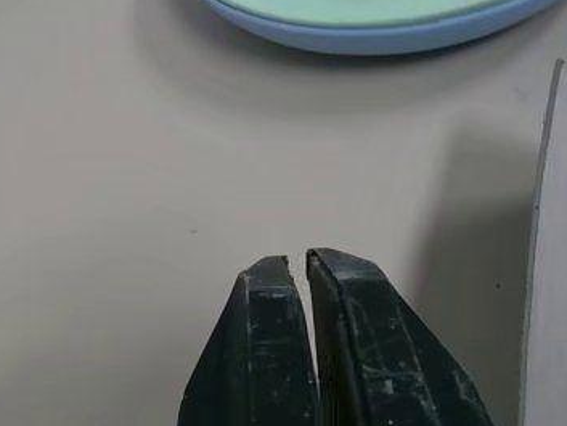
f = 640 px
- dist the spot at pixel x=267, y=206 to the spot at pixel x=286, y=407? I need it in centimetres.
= 14.0
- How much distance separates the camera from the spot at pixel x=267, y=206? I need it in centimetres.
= 20.2
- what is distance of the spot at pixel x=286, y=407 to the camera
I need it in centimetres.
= 6.4
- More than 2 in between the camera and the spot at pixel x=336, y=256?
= Yes.
